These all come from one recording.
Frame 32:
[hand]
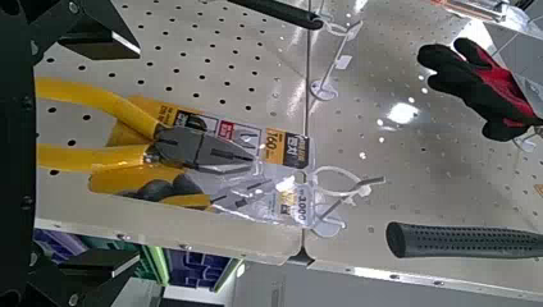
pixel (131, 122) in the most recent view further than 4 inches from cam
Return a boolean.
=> True
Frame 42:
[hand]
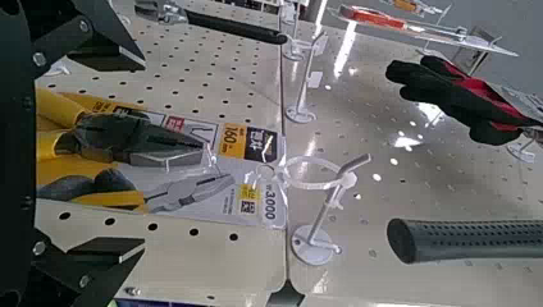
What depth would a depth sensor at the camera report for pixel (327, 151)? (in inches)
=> 11.7 inches.
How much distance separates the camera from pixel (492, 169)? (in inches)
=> 13.4 inches.
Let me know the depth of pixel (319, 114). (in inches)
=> 13.7 inches.
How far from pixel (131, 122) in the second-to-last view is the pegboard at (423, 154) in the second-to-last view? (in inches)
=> 12.8 inches.
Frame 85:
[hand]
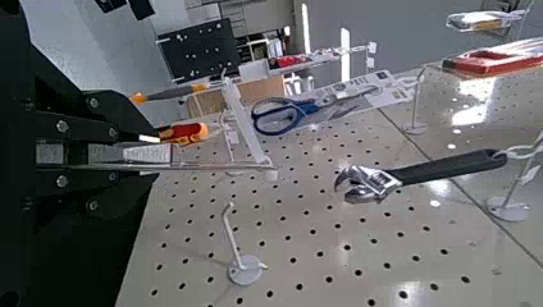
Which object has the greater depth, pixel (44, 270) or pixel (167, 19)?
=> Pixel (167, 19).
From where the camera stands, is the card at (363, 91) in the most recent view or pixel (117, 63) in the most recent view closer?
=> The card at (363, 91) in the most recent view.
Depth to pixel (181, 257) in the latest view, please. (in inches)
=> 12.2 inches.
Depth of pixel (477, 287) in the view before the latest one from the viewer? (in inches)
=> 8.5 inches.
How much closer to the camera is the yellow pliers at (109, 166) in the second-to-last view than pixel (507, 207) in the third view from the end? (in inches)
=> 8.0 inches.
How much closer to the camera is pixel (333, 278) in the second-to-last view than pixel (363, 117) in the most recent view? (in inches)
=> 11.5 inches.
